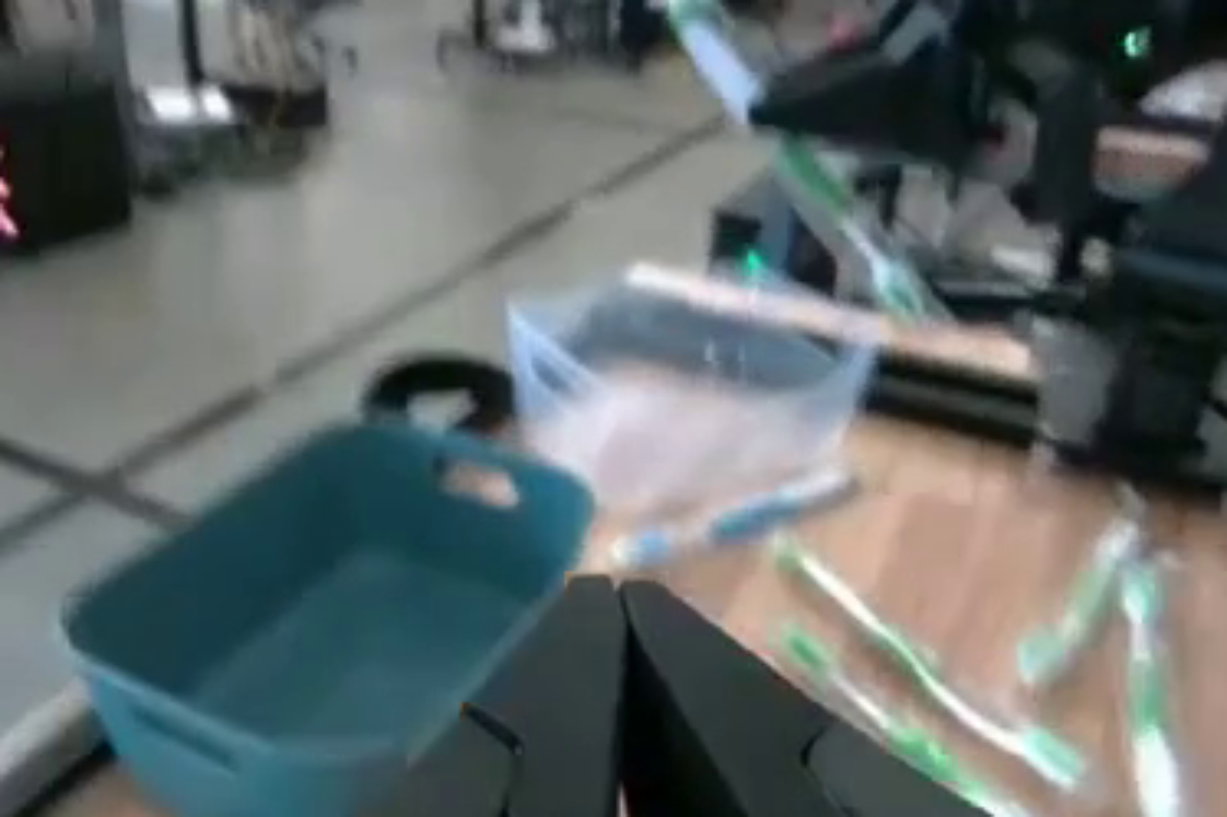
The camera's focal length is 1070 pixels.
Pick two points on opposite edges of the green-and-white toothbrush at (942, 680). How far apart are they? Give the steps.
Real size ≈ 18.2 cm
Edges: (774, 556), (1088, 788)
Size in the image = √((1088 - 774)² + (788 - 556)²) = 390 px
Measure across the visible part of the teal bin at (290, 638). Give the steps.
Real size ≈ 21.9 cm
Edges: (125, 767), (567, 472)
Size in the image = √((567 - 125)² + (767 - 472)²) = 531 px
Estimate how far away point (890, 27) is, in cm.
41.0
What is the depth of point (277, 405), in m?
2.55
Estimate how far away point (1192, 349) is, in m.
0.61
